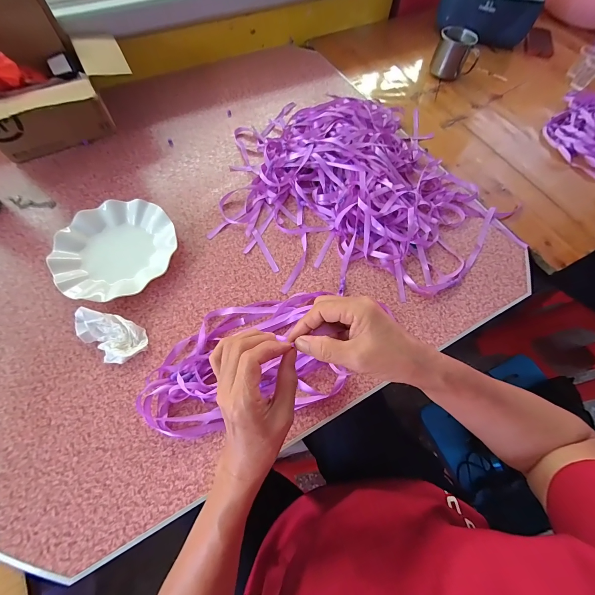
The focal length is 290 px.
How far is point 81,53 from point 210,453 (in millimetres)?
724

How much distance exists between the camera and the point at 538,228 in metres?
0.53

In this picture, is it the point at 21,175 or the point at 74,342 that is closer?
the point at 74,342

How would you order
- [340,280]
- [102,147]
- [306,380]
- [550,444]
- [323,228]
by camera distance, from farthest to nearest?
[102,147]
[323,228]
[340,280]
[306,380]
[550,444]

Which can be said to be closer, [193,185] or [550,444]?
[550,444]

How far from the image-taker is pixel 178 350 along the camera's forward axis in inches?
16.04

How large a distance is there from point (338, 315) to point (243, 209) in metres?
0.33

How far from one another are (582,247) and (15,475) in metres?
0.91

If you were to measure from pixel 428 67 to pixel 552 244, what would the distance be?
56.5 cm

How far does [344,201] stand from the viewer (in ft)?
1.62

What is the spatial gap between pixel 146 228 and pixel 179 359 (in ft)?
0.77

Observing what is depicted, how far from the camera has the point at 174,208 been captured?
51.3cm

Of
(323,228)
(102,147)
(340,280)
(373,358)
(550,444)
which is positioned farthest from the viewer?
(102,147)

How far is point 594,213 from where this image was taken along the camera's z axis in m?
0.55

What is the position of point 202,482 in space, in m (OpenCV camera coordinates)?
(-0.114, 0.221, 0.344)

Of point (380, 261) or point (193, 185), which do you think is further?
point (193, 185)

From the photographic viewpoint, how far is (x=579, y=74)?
732mm

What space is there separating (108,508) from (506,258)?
26.65 inches

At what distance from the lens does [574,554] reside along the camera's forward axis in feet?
0.66

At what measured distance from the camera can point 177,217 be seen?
1.658ft

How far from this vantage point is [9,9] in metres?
0.47

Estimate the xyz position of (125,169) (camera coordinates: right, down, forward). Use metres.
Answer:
(-0.325, -0.243, 0.545)

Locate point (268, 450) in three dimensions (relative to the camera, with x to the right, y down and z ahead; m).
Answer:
(-0.027, 0.142, 0.267)
